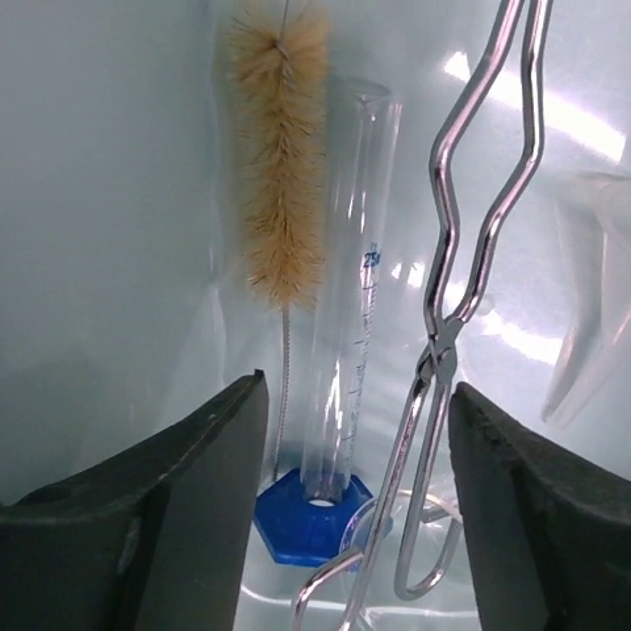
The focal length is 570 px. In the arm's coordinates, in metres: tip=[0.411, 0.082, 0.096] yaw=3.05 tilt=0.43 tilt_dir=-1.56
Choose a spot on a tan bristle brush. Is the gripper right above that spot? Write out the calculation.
Tan bristle brush: pixel (278, 51)
Where the gripper would land: (365, 289)
Error right in the picture ~ -0.025 m
Error up in the picture ~ 0.080 m
Picture right, in the arm's axes = (cos(yaw), sin(yaw)) = (cos(3.05), sin(3.05)) = (-0.996, 0.091)
Picture up, in the arm's axes = (-sin(yaw), cos(yaw)) = (-0.091, -0.996)
Move = error right * picture right + error up * picture up = -0.025 * (-0.996, 0.091) + 0.080 * (-0.091, -0.996) = (0.018, -0.082) m
Target = tip + move = (0.411, 0.082) + (0.018, -0.082) = (0.429, 0.000) m
Distance to move = sqrt(0.018**2 + (-0.082)**2) = 0.084 m
Lined up (within 0.02 m)? 0.084 >= 0.02, so no
